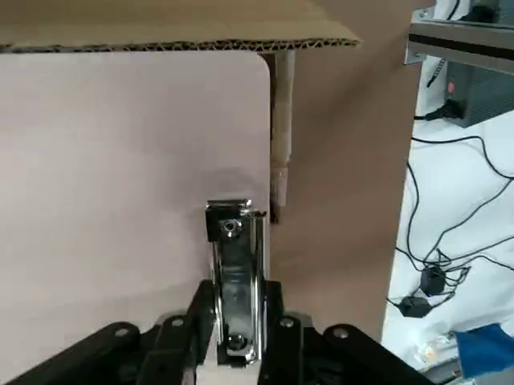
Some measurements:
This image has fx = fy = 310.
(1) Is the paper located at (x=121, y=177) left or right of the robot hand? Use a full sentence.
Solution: Relative to the end effector, the paper located at (x=121, y=177) falls on the left.
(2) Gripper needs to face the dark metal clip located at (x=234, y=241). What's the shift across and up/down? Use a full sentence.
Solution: Aiming the tool tip at the dark metal clip located at (x=234, y=241) without moving forward requires 0.002 m left and 0.033 m up.
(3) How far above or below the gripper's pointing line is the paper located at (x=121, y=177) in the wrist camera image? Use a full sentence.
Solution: Seen from the wrist camera, the paper located at (x=121, y=177) sits off the gripper axis vertically, at 0.061 m up.
